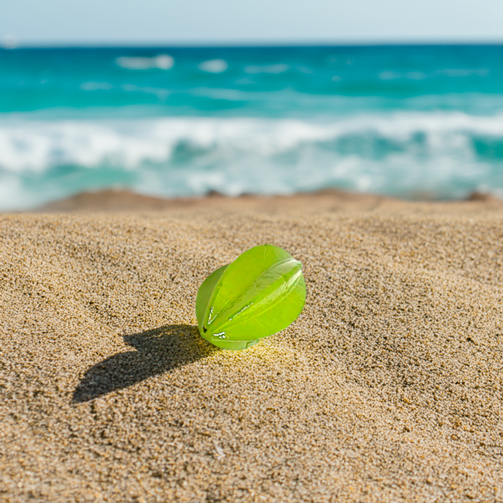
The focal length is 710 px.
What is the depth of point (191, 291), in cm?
35.5
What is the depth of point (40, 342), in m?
0.299
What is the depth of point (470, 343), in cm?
33.3
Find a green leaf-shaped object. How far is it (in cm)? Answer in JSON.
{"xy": [251, 297], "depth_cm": 28.8}
